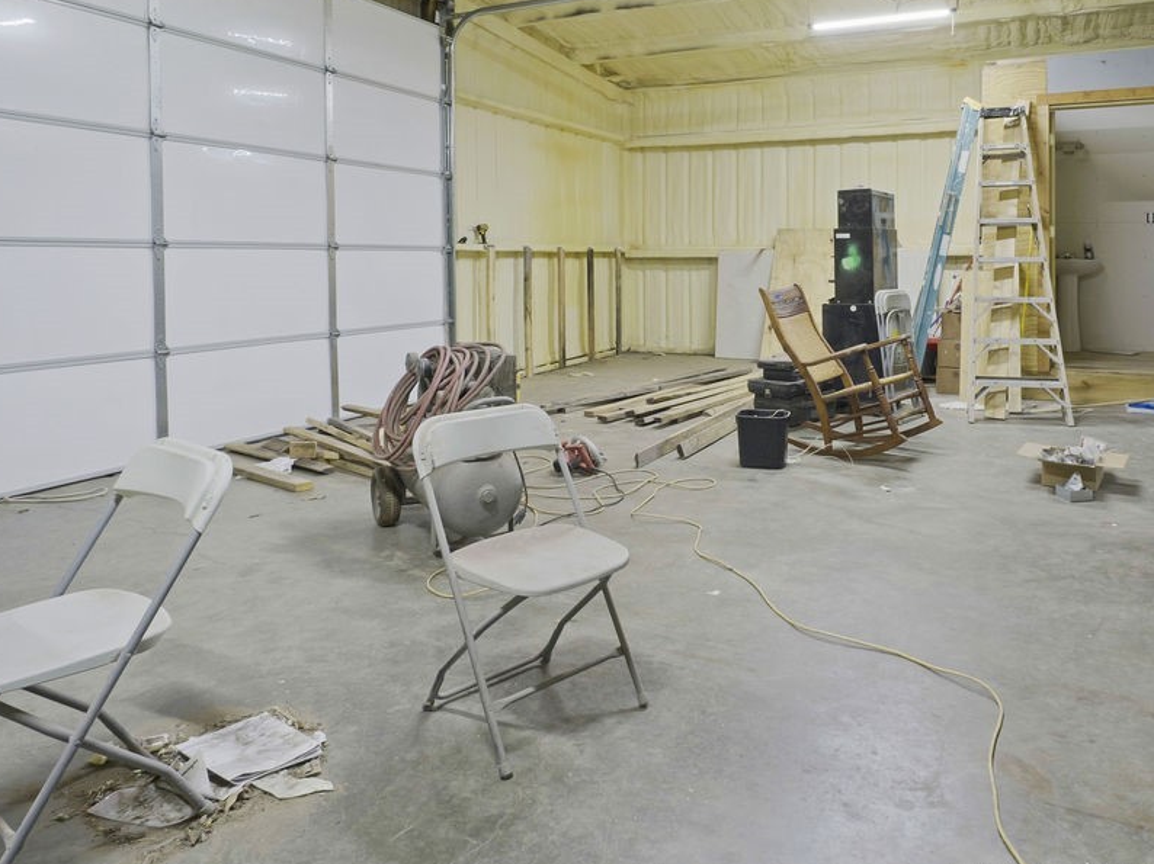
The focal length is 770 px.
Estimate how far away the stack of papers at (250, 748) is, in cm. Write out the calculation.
Edge pixels: (176, 750), (325, 737)
Actual size ≈ 34.8 cm
Size in the image = √((325 - 176)² + (750 - 737)²) = 150 px
Distance = focal length · actual size / size in the image = 770 · 34.8 / 150 = 178.6 cm
